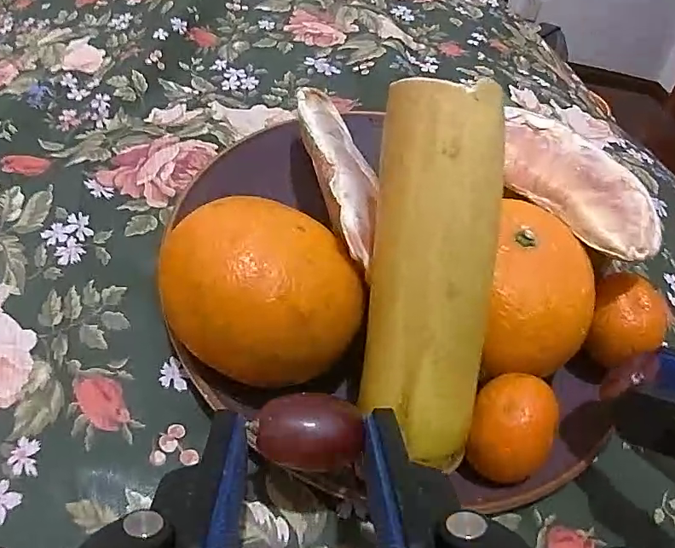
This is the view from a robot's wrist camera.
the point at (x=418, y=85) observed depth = 12.7 cm
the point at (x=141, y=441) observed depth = 14.8 cm
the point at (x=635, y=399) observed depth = 13.3 cm
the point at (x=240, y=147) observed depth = 23.0 cm
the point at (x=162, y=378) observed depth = 16.3 cm
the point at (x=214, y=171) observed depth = 21.9 cm
